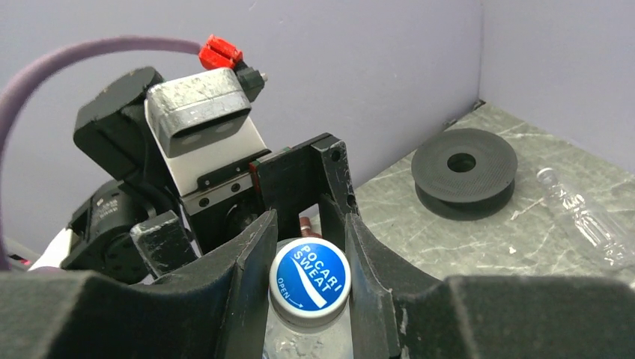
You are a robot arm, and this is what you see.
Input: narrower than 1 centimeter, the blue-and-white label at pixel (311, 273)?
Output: No.
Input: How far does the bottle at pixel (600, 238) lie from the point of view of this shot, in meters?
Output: ~0.544 meters.
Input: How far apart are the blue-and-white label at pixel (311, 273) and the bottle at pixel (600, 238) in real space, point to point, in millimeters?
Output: ~641 millimeters.
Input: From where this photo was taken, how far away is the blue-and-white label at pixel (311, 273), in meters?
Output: ~0.118 meters.
